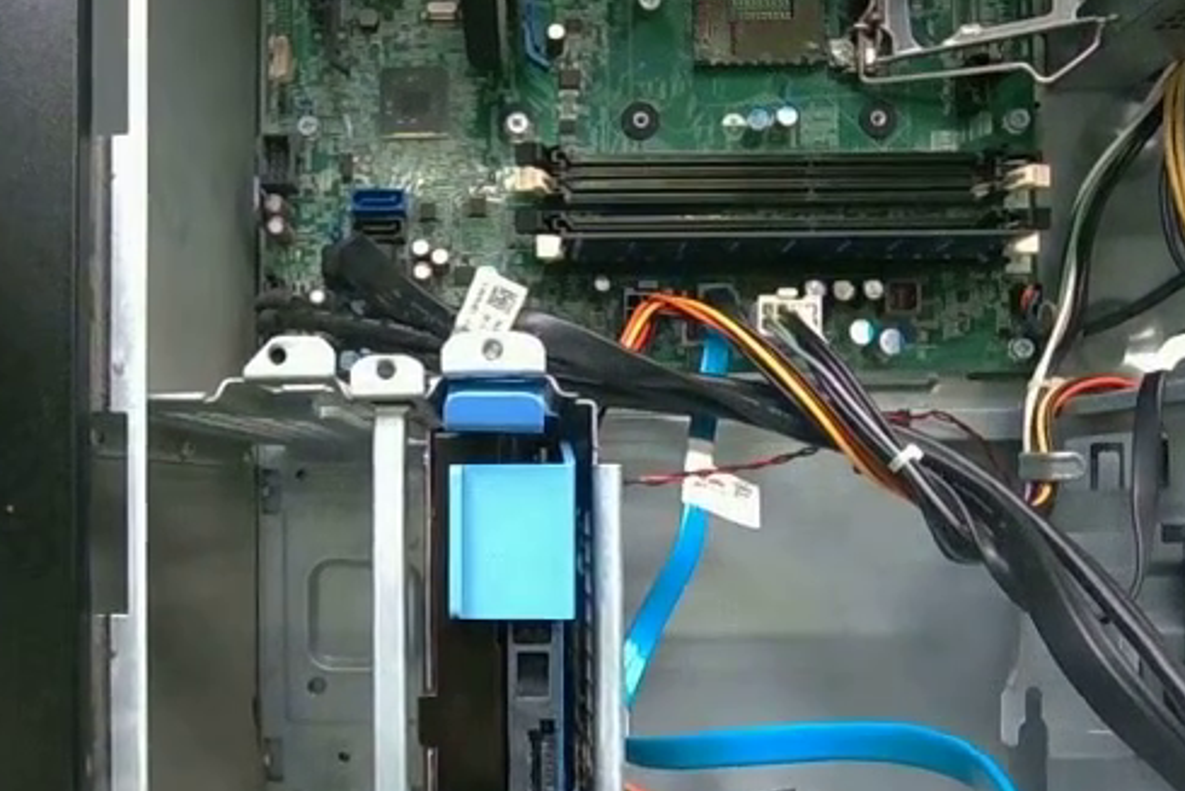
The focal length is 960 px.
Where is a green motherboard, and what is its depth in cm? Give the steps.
Position in the image: (685, 10)
Opposite edges: (264, 129), (1031, 129)
Size in pixels = 1031 - 264 = 767 px
Real size: about 24.1 cm
Distance from the camera = focal length * real size / size in pixels = 960 * 24.1 / 767 = 30.2 cm
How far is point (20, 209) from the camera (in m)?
0.15
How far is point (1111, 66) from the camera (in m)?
0.29
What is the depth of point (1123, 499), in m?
0.25
